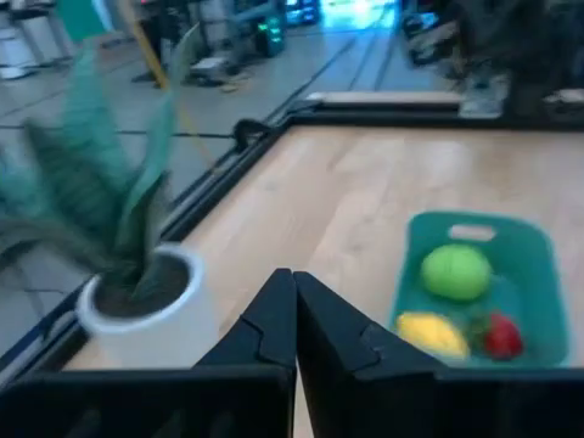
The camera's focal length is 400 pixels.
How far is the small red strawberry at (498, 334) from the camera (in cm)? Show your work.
True size: about 2.9 cm
Edge pixels: (485, 352), (510, 320)
Size in pixels = sqrt((510 - 485)^2 + (352 - 320)^2) = 41 px
Distance from the camera = focal length * true size / size in pixels = 400 * 2.9 / 41 = 28.3 cm
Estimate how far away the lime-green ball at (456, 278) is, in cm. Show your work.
True size: about 4.4 cm
Edge pixels: (456, 245), (456, 299)
Size in pixels = 299 - 245 = 54 px
Distance from the camera = focal length * true size / size in pixels = 400 * 4.4 / 54 = 32.6 cm
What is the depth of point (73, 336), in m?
0.356
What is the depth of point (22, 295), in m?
1.768
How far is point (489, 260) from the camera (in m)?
0.343
